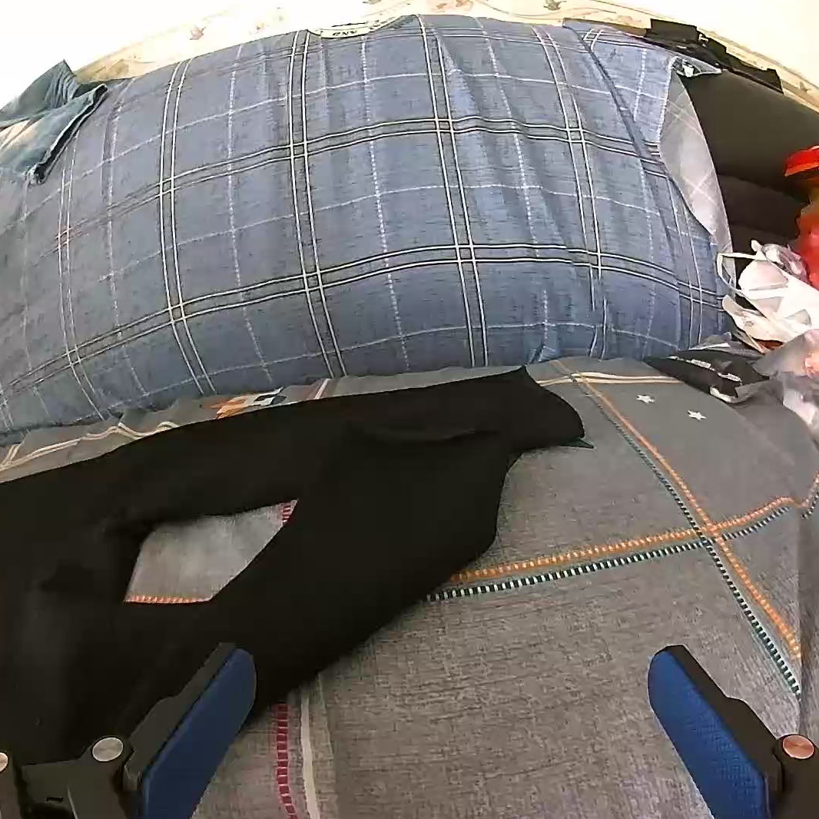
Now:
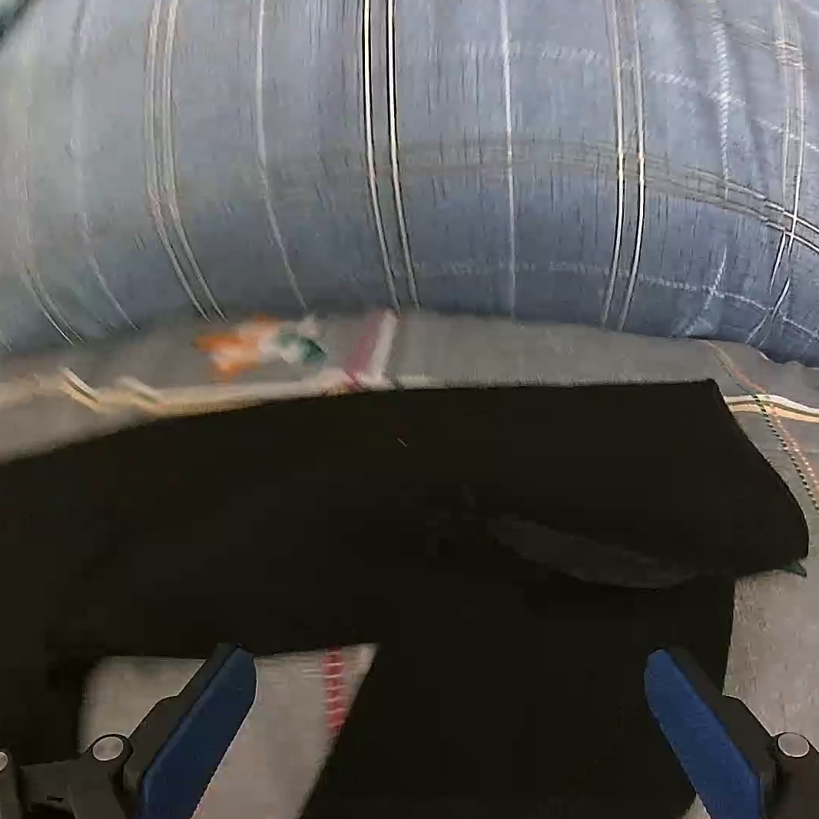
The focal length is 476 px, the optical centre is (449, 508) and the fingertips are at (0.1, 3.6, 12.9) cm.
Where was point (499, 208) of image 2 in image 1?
[385, 300]
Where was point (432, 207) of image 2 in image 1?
[345, 307]
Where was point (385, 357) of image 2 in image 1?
[322, 392]
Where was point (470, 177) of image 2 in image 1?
[365, 283]
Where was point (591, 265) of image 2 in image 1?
[452, 326]
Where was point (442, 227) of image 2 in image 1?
[353, 319]
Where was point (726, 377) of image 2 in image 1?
[551, 371]
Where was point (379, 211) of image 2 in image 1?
[313, 314]
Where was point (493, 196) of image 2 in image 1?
[381, 293]
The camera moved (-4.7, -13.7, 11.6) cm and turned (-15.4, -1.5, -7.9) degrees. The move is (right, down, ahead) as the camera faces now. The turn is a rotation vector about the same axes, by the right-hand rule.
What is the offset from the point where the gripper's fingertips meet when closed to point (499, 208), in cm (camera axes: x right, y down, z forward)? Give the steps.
Match in image 1: (385, 300)
Lens distortion: too large to triangulate
Depth by eye: about 25.6 cm
Right of the camera: about 3.1 cm
Down from the camera: about -19.0 cm
From the fingertips = (right, down, depth) - fingertips = (3.1, -19.0, 25.6) - (0.1, 3.6, 12.9) = (3.0, -22.6, 12.7) cm
Between the fingers? no
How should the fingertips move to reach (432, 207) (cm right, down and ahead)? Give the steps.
Match in image 1: (345, 307)
Lens distortion: too large to triangulate
Depth by eye: about 25.6 cm
Right of the camera: about -1.0 cm
Down from the camera: about -19.0 cm
From the fingertips = (right, down, depth) - fingertips = (-1.0, -19.0, 25.6) - (0.1, 3.6, 12.9) = (-1.1, -22.6, 12.7) cm
Between the fingers? no
